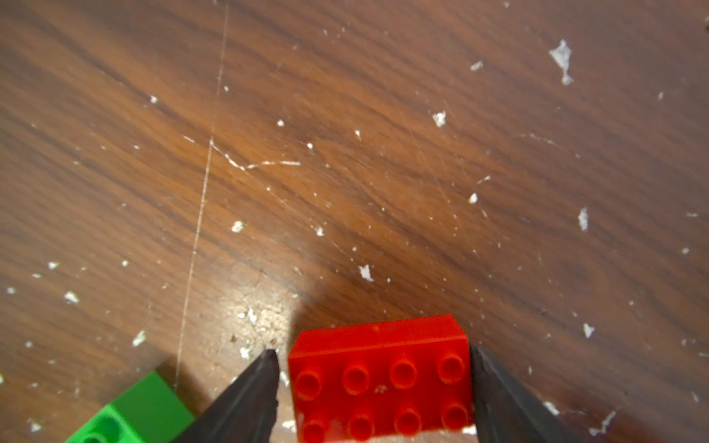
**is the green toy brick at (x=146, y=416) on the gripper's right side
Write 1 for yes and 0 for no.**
0

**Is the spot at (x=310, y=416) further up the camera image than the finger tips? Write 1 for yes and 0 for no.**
0

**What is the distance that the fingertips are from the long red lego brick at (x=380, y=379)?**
1.7 centimeters

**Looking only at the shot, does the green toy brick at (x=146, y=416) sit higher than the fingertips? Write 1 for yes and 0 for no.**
0

